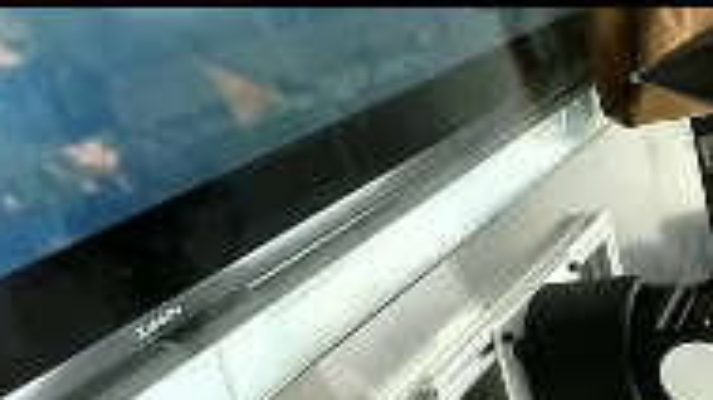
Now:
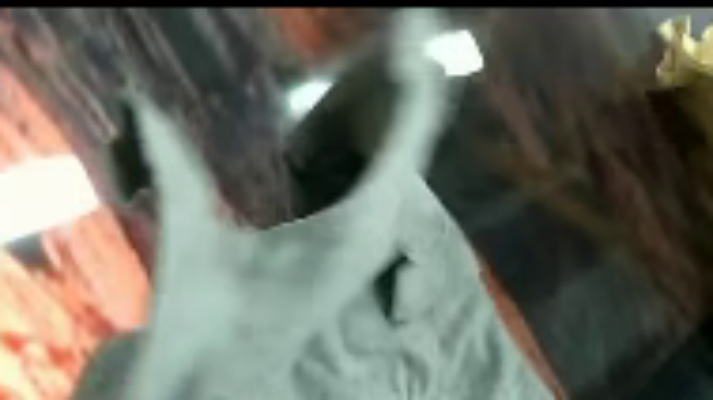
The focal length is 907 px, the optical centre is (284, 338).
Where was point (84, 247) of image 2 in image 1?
out of view
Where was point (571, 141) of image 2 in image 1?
out of view
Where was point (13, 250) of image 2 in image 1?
out of view
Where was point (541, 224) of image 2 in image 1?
out of view
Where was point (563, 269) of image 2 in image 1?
out of view
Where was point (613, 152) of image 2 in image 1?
out of view
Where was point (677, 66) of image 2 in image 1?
out of view
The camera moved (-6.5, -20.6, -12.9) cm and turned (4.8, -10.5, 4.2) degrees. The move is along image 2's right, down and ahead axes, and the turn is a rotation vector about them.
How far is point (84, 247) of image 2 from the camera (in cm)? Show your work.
In image 1: out of view, so can't triangulate
Estimated depth ≈ 43.8 cm
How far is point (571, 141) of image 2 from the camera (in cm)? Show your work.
In image 1: out of view, so can't triangulate
Estimated depth ≈ 73.3 cm
